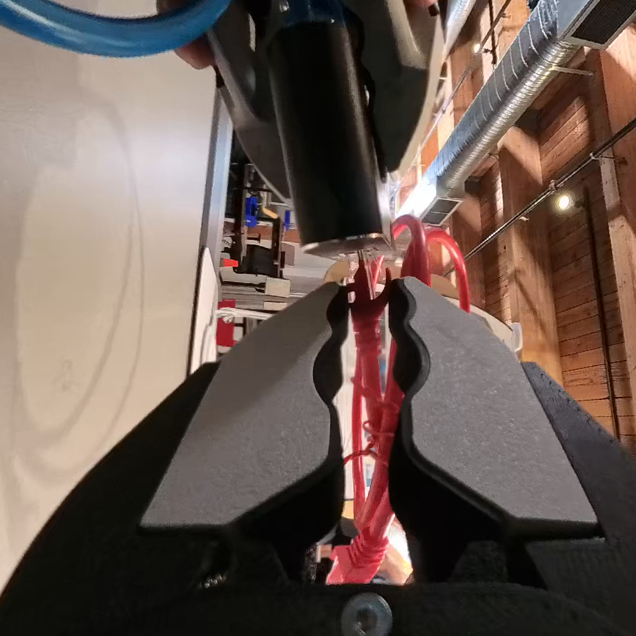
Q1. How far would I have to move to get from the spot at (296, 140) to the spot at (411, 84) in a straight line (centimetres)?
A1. About 4.3 cm.

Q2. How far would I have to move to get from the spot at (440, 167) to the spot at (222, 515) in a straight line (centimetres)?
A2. About 479.8 cm.

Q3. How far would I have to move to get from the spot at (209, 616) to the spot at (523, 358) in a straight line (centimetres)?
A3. About 398.8 cm.

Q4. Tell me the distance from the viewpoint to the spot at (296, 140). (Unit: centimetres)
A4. About 10.6 cm.

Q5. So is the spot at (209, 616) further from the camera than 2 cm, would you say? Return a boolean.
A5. True

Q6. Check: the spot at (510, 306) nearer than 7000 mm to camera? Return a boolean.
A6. True

